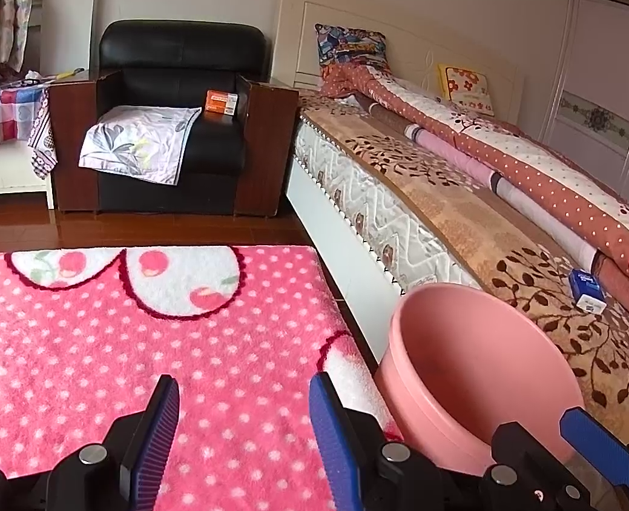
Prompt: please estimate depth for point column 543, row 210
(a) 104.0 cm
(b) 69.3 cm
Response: b

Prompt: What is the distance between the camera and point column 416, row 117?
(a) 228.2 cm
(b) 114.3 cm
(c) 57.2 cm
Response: b

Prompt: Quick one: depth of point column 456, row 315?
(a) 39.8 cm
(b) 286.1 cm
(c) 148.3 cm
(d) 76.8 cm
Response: a

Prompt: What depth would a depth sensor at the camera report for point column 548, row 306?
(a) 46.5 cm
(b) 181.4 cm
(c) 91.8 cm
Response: a

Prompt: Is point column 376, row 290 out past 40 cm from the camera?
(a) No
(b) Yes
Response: b

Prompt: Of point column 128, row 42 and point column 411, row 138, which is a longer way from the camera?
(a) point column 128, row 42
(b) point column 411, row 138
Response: a

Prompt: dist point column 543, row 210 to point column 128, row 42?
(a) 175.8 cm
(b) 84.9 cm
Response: a

